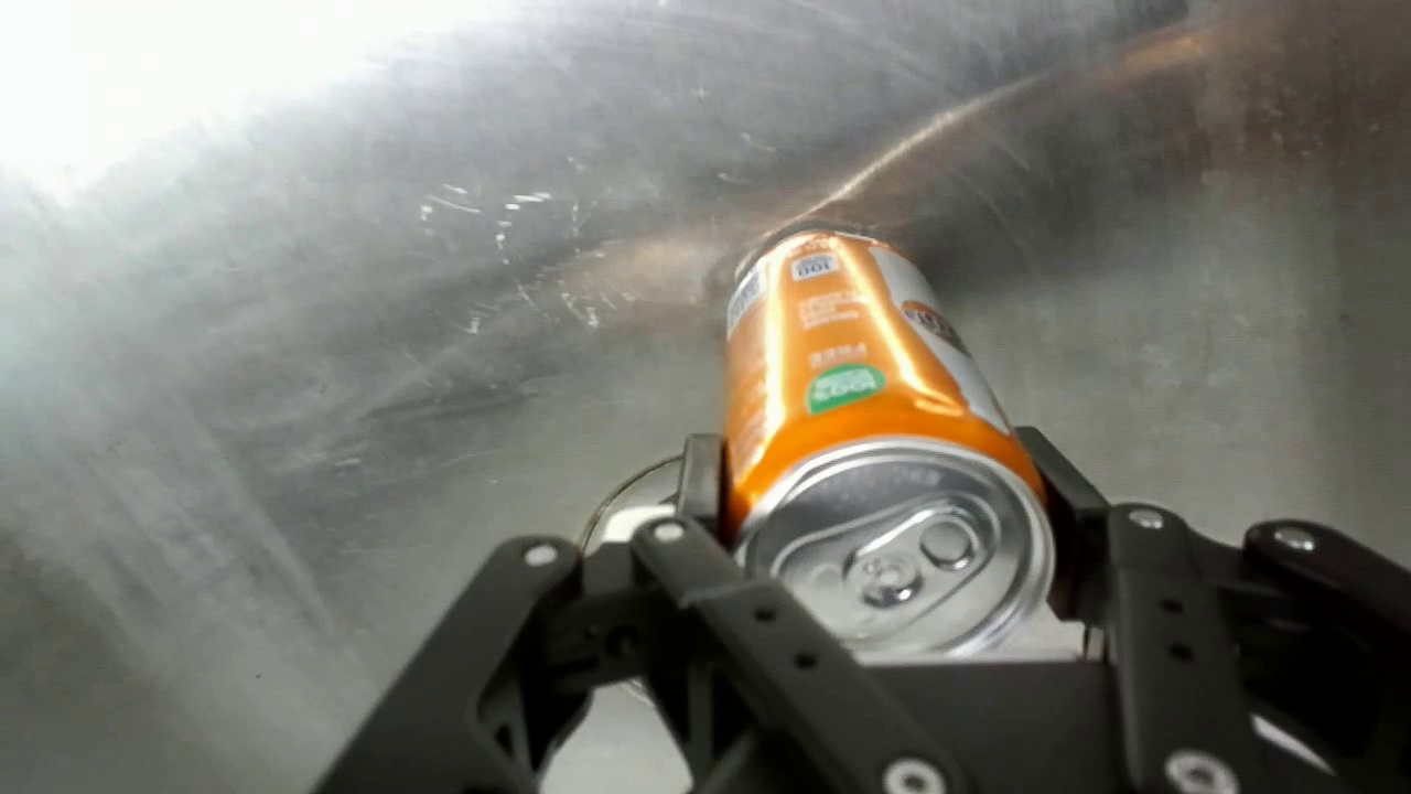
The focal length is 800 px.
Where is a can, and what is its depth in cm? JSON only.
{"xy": [884, 492], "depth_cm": 13.4}
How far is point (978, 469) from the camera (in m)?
0.131
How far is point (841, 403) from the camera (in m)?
0.138
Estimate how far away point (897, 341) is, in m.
0.153
